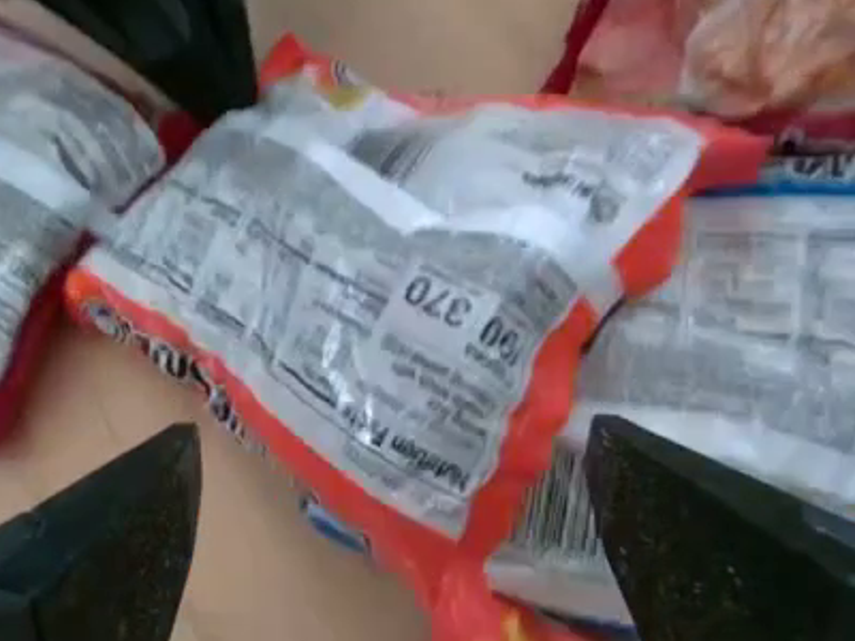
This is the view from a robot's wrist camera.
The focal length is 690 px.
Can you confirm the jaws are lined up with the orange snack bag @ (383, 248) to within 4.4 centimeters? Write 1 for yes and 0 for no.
1
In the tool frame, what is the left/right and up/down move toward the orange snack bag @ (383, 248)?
Right 0.1 centimeters, up 2.2 centimeters.
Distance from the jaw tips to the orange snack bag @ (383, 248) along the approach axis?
Approx. 5.2 centimeters.
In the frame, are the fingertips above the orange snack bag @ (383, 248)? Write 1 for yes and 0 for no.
0.
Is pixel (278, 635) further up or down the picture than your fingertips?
Down.
